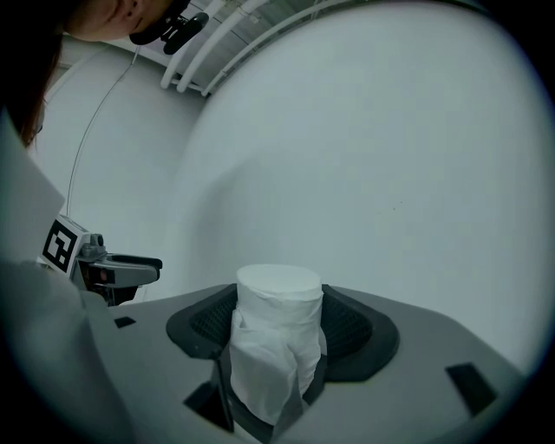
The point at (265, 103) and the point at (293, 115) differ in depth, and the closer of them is the point at (293, 115).
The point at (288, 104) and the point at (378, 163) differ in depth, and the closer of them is the point at (378, 163).
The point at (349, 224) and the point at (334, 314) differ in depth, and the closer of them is the point at (334, 314).
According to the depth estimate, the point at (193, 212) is 38.9 cm from the camera.
